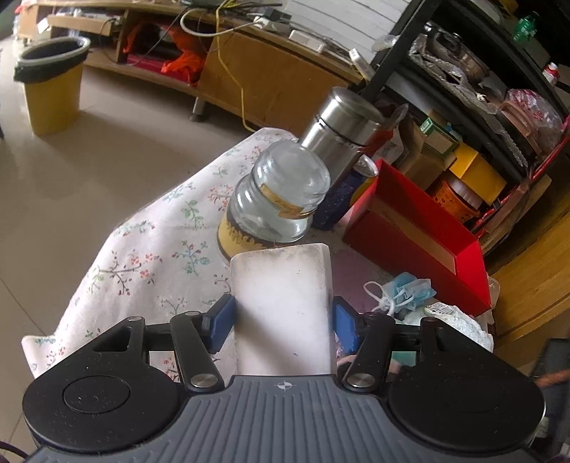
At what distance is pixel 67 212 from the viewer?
50.9 centimetres

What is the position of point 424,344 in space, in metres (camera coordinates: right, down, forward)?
(0.045, 0.034, 0.073)

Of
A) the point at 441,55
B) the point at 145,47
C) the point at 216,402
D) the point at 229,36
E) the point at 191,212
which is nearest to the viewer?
the point at 216,402

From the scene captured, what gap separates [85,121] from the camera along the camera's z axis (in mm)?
663

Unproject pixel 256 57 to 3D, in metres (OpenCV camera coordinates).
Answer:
(-0.079, -0.517, 0.619)

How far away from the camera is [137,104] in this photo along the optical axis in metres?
0.804

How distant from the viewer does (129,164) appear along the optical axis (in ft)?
2.159

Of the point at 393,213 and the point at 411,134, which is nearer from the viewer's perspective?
the point at 393,213

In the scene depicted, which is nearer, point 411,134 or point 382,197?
point 382,197

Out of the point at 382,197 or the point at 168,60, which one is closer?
the point at 382,197

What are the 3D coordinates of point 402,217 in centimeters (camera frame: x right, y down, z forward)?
(23.6, -4.8, 50.0)

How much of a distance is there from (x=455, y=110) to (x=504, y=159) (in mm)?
214

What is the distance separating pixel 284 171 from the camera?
20.4 centimetres

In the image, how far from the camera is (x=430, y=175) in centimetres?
79.6

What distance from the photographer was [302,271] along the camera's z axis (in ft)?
0.428

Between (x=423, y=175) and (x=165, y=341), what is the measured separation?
91.8 cm

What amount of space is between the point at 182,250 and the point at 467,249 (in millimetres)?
550

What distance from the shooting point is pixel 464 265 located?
46.7 centimetres

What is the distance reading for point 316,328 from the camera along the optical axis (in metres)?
0.125

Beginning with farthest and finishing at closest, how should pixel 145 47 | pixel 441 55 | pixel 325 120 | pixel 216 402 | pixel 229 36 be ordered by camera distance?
1. pixel 145 47
2. pixel 229 36
3. pixel 441 55
4. pixel 325 120
5. pixel 216 402

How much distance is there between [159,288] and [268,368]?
160mm

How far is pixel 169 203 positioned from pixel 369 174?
0.247m

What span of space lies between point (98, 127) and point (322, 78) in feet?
2.394
